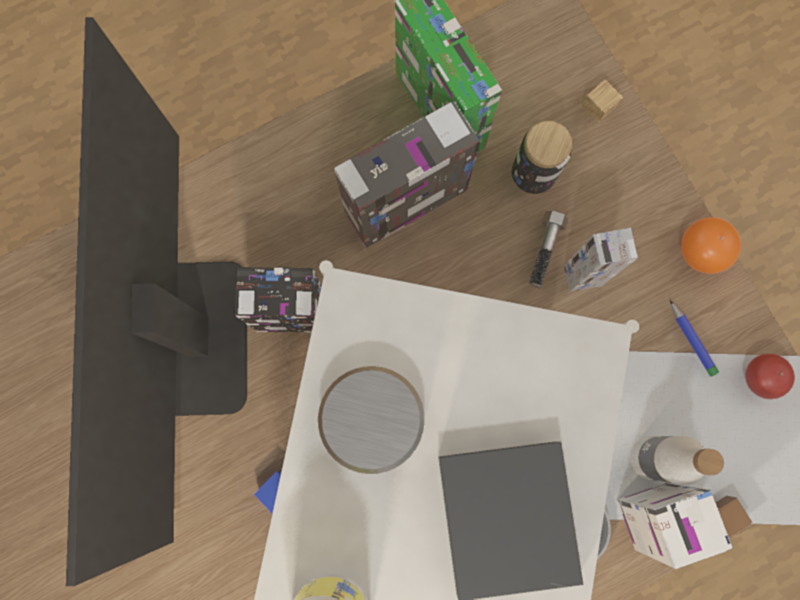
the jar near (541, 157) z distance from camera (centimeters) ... 113.1
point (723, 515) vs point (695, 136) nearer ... point (723, 515)
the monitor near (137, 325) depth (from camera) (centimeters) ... 94.4
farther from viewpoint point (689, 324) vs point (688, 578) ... point (688, 578)
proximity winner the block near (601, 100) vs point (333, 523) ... point (333, 523)
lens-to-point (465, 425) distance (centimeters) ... 70.5
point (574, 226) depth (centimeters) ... 125.0
